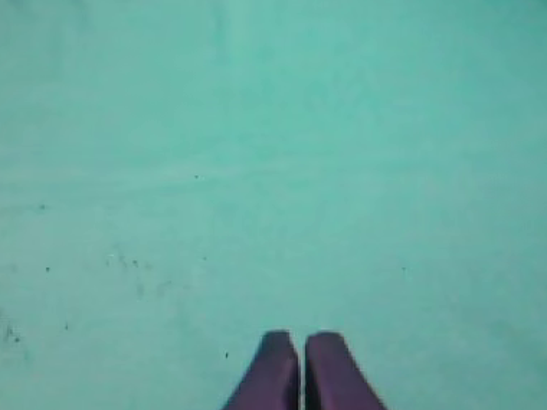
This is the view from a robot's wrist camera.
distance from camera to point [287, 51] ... 48 centimeters
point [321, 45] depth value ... 48 centimeters
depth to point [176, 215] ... 36 centimeters
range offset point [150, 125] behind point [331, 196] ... 7 centimeters
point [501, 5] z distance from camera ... 49 centimeters
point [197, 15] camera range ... 54 centimeters
